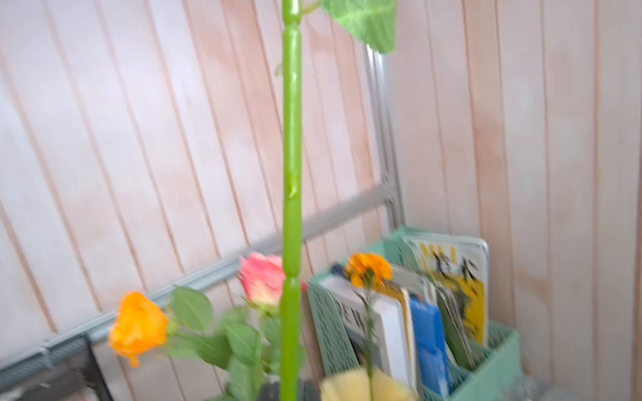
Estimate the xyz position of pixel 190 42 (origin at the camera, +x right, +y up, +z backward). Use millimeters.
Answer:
(-235, 264, -563)

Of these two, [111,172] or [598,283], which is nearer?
[111,172]

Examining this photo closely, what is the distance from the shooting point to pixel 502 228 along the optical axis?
72.8 cm

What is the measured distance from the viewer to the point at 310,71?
2.394 ft

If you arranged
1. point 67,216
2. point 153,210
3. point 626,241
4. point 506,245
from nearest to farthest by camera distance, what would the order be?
1. point 67,216
2. point 153,210
3. point 626,241
4. point 506,245

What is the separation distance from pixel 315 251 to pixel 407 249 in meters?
0.222

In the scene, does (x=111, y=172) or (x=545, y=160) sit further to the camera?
(x=545, y=160)

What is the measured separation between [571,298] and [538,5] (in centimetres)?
50.1

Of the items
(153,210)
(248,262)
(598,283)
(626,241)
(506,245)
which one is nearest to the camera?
(248,262)

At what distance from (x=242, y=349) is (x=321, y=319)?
35.8 cm

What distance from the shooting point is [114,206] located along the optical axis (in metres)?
0.498

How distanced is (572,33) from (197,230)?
0.696m

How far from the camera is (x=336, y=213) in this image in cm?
78.4

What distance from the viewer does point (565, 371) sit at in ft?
2.336

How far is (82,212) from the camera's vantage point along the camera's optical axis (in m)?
0.469

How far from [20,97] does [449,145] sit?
0.781m

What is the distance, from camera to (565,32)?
1.863 feet

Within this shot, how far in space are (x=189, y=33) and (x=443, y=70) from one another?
1.686ft

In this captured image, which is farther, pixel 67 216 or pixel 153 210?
pixel 153 210

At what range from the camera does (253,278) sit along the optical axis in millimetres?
335

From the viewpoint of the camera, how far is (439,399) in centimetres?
59.1

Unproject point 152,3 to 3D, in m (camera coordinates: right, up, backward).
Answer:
(-0.282, 0.307, -0.520)

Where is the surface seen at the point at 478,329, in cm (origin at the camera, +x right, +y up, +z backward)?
(33.8, -26.6, -74.1)
